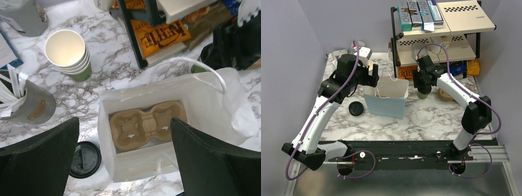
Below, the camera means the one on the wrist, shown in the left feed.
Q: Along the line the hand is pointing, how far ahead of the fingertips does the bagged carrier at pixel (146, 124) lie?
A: about 15 centimetres
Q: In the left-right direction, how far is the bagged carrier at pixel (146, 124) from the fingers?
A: 5 centimetres to the right
